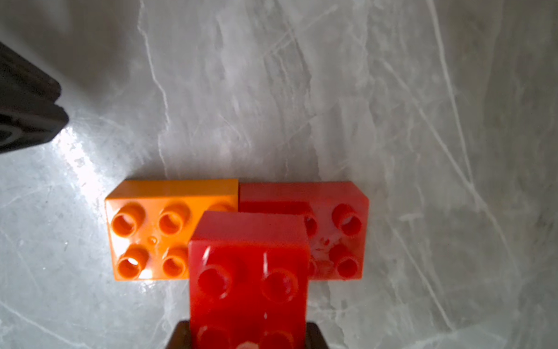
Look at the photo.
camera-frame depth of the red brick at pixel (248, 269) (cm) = 8.2
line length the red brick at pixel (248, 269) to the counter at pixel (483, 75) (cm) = 11.8
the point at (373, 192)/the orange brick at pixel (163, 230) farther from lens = point at (373, 192)
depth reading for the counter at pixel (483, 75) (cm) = 13.2
